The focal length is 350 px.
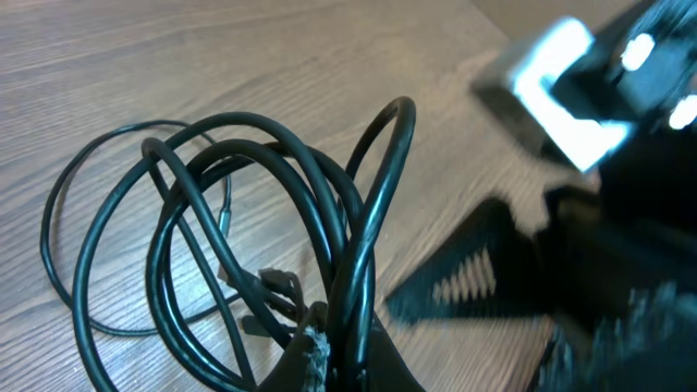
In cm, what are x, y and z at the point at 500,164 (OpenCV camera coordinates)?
(23.8, -5.0, 55.7)

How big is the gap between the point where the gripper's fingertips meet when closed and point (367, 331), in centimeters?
2.2

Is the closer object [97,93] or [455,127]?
[97,93]

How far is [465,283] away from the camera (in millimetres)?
170

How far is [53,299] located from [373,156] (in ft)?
1.143

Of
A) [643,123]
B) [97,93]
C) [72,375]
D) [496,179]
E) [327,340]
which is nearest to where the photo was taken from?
[327,340]

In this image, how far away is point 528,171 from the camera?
576 millimetres

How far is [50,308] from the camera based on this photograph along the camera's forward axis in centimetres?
26.5

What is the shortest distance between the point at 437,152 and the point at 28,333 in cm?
47.2

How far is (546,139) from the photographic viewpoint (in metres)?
0.113

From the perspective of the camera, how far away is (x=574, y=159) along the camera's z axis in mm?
109

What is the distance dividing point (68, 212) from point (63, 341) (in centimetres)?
10.5

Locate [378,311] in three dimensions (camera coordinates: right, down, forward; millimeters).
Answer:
(29, 119, 363)

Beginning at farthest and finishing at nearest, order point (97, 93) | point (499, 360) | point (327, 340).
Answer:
point (499, 360) → point (97, 93) → point (327, 340)

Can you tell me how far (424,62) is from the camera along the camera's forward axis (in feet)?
2.009

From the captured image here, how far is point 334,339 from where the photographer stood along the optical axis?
81mm

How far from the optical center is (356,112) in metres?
0.490

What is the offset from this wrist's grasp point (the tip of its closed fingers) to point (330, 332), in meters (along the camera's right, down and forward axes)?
(-0.003, -0.003, -0.017)

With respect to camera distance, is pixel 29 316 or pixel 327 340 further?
pixel 29 316

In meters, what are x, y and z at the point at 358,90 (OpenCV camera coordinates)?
(0.013, -0.153, 0.513)

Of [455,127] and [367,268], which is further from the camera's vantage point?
[455,127]

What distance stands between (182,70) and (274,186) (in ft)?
0.596

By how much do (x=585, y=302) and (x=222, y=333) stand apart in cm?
26.8

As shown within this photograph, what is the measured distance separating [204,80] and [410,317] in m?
0.376

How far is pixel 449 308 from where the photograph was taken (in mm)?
171

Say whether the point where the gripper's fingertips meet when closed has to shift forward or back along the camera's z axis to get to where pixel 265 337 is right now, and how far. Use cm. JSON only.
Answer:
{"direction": "forward", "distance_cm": 21.6}

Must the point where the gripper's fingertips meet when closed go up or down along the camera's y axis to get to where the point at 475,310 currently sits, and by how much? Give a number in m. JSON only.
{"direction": "down", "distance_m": 0.022}
